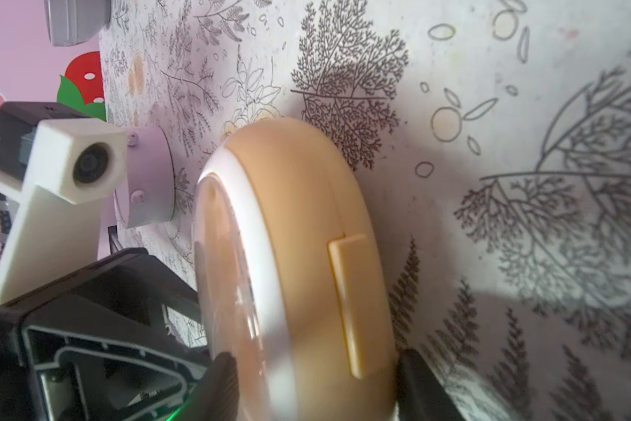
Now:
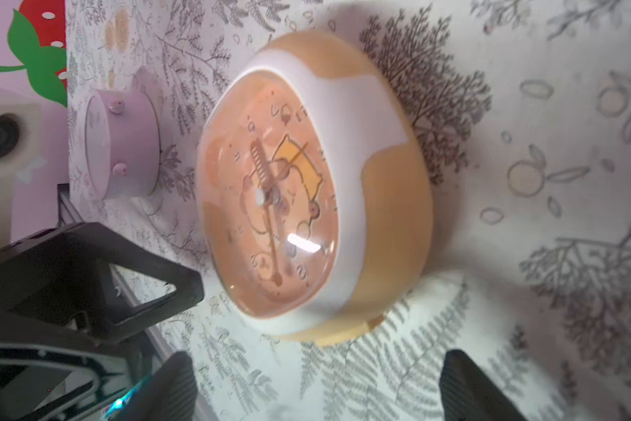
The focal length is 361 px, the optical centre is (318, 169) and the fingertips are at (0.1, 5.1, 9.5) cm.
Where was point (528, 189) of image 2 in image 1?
[450, 133]
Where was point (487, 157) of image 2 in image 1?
[413, 111]
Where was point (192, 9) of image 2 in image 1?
[183, 40]
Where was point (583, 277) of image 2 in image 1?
[510, 213]
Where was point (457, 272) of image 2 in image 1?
[405, 234]
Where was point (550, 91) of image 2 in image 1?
[452, 30]
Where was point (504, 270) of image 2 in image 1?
[443, 223]
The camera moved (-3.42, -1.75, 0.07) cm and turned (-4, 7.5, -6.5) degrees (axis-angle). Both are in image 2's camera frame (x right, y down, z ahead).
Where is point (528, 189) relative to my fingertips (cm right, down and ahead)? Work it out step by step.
Match in image 1: (450, 133)
Lens distortion: small
Without the rotation = (450, 133) rotated by (4, -7.5, 6.5) degrees = (404, 121)
Shift in x = 404 - 528 = -124 px
Pixels from centre = 404 - 318 = 86 px
Depth = (focal length * move right - pixels from centre * move ahead) / shift = (361 * (-3.42) - 86 * 0.07) / (-124) = (-1234.62 - 6.02) / (-124) = -1240.64 / (-124) = 10.0 cm
Right of the camera = (x - centre x) * depth / focal length = (528 - 318) * 10.0 / 361 = 5.8 cm
Down from the camera = (y - centre y) * depth / focal length = (189 - 169) * 10.0 / 361 = 0.6 cm
From the fingertips = (right, down, depth) - fingertips = (5.8, 0.6, 10.0) - (0.1, 5.1, 9.5) = (5.7, -4.5, 0.5) cm
If I closed now, would that point be between the fingertips? no
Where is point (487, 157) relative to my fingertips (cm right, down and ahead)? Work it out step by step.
Match in image 1: (413, 111)
Lens distortion: small
Without the rotation = (413, 111) rotated by (4, -7.5, 6.5) degrees = (372, 95)
Shift in x = 372 - 487 = -115 px
Pixels from centre = 372 - 318 = 54 px
Depth = (focal length * move right - pixels from centre * move ahead) / shift = (361 * (-3.42) - 54 * 0.07) / (-115) = (-1234.62 - 3.78) / (-115) = -1238.4 / (-115) = 10.8 cm
Right of the camera = (x - centre x) * depth / focal length = (487 - 318) * 10.8 / 361 = 5.1 cm
Down from the camera = (y - centre y) * depth / focal length = (157 - 169) * 10.8 / 361 = -0.4 cm
From the fingertips = (right, down, depth) - fingertips = (5.1, -0.4, 10.8) - (0.1, 5.1, 9.5) = (5.0, -5.5, 1.3) cm
If I closed now, would that point be between the fingertips? no
